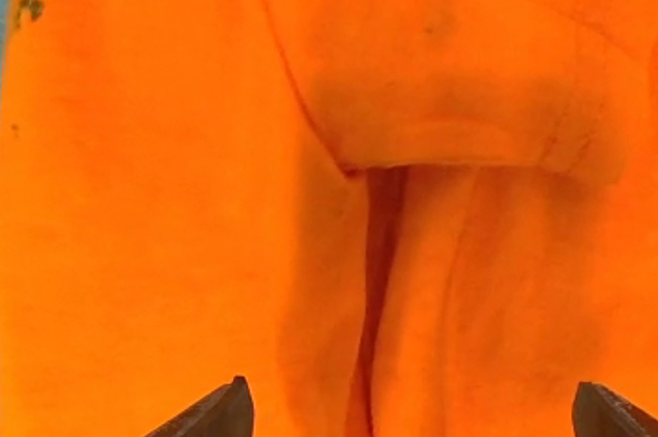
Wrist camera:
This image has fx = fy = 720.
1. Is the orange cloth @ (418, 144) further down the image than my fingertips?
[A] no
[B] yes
A
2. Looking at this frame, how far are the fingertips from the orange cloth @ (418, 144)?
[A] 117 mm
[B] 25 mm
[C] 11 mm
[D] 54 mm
D
